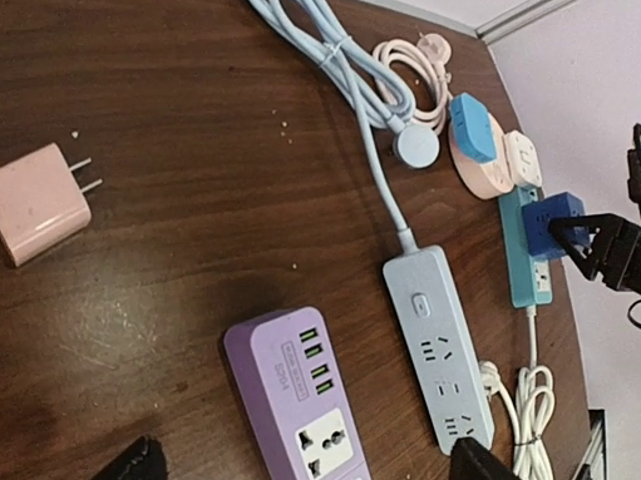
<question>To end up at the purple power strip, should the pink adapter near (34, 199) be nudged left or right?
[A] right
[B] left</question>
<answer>A</answer>
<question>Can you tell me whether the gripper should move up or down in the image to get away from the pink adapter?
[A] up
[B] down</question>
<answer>B</answer>
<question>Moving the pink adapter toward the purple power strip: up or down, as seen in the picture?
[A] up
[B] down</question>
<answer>B</answer>
